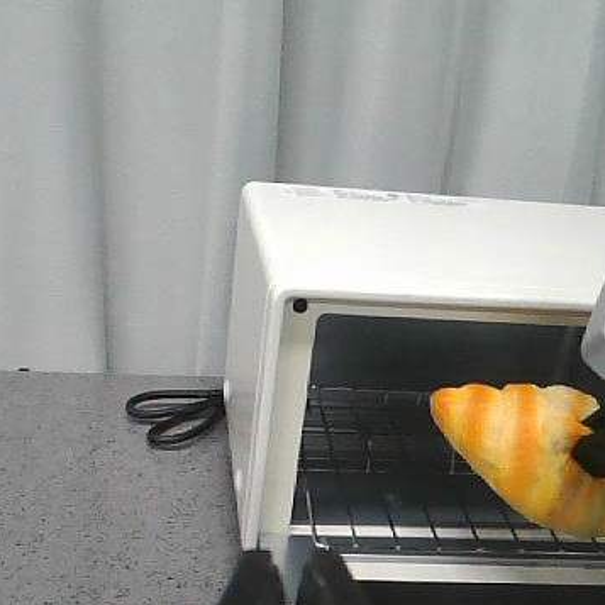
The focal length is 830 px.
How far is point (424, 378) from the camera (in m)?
0.601
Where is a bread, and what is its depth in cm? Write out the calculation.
Position in the image: (517, 432)
Opposite edges: (512, 505), (588, 429)
Size in the image = sqrt((588 - 512)**2 + (505 - 429)**2) = 107 px
Physical size ~ 5.3 cm
Depth = focal length * physical size / size in the image = 830 * 5.3 / 107 = 41.1 cm
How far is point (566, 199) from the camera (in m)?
0.718
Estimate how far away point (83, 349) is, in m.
0.722
